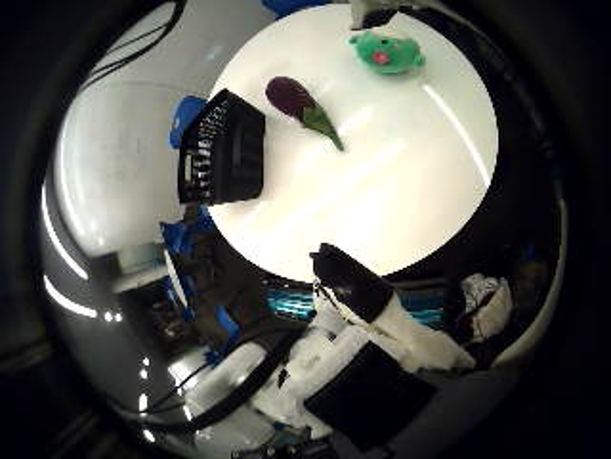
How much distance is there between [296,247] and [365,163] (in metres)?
0.243

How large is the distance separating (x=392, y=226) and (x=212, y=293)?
12.063ft

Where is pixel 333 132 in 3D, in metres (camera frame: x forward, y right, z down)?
(0.246, 0.059, -0.183)

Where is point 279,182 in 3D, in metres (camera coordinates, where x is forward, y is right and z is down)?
(0.352, -0.059, -0.111)

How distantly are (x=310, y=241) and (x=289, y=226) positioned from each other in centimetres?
6.7

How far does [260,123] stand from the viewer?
0.327 metres

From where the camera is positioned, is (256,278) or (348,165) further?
(256,278)

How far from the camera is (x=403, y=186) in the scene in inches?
8.42

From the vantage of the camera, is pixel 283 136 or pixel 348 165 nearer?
pixel 348 165

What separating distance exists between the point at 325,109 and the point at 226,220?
48.0cm

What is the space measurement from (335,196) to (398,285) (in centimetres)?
27.0

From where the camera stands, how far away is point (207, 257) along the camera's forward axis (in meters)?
2.416

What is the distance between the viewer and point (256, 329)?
2020mm

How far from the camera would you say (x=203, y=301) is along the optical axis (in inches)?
130.29

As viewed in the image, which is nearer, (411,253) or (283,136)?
(411,253)

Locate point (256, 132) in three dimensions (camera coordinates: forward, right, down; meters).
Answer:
(0.322, -0.120, -0.244)

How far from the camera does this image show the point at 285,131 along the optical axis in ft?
1.047

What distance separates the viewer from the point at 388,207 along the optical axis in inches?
9.23

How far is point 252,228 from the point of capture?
1.408 ft

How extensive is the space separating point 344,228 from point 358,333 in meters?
0.190

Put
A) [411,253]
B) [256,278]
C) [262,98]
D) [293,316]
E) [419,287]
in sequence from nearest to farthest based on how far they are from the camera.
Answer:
[411,253] < [419,287] < [262,98] < [293,316] < [256,278]

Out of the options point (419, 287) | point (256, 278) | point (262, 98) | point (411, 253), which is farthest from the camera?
point (256, 278)

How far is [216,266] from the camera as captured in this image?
228.8cm
